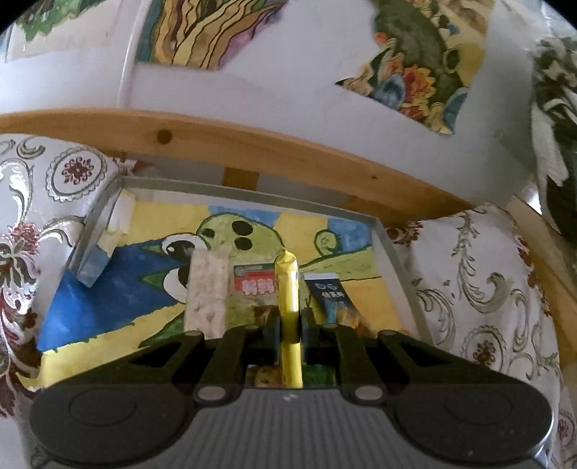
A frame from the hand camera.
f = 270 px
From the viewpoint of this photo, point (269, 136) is 12.1 in away.
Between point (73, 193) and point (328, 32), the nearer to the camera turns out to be point (73, 193).
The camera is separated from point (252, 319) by 9.4 in.
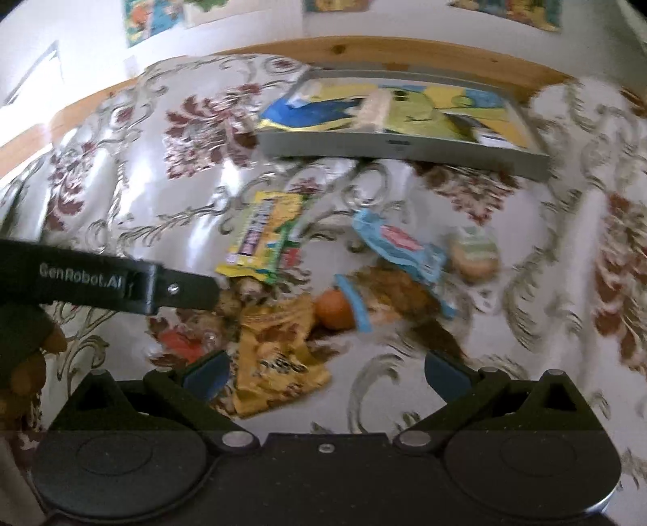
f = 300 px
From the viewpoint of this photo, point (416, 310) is 8.4 in away.
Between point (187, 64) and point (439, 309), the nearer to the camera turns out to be point (439, 309).
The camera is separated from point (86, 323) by 7.7 in.
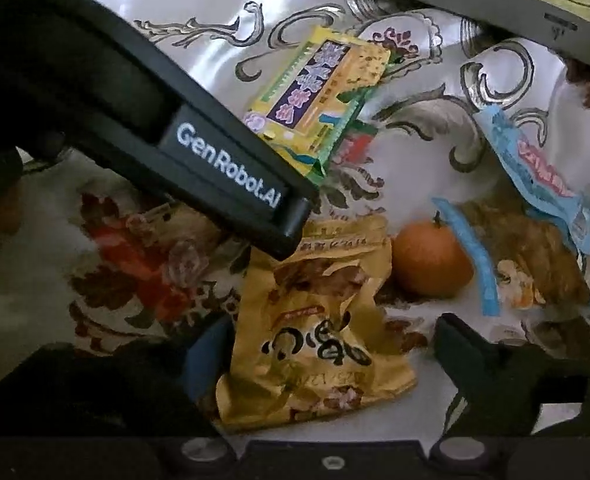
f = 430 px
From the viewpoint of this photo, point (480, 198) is 8.7 in away.
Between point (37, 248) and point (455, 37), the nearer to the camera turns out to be point (37, 248).
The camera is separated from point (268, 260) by 6.9 in.
